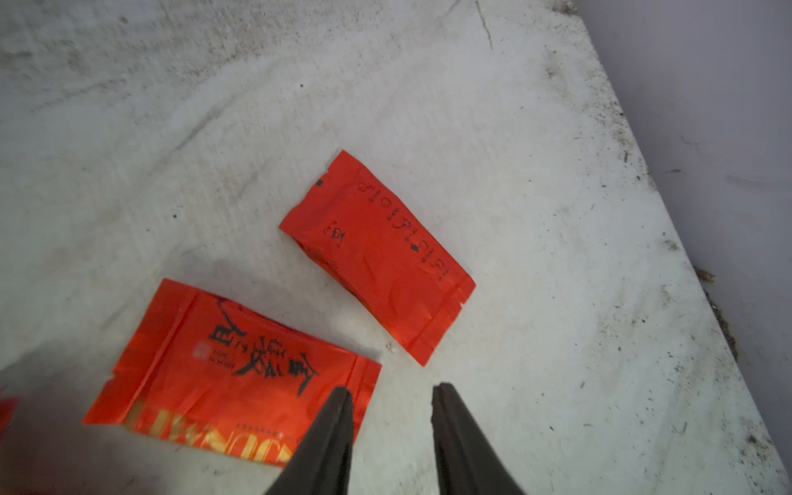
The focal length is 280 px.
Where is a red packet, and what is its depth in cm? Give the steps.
Pixel: (353, 227)
Edges: (311, 187), (452, 322)
Apparent span = √((452 − 311)² + (322 − 187)²) = 195 px
Actual span ≈ 10.4 cm
Depth = focal length × actual span ÷ apparent span = 280 × 10.4 ÷ 195 = 14.9 cm
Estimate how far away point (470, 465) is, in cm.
6.2
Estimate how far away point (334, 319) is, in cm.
14.7
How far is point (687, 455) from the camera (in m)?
0.199
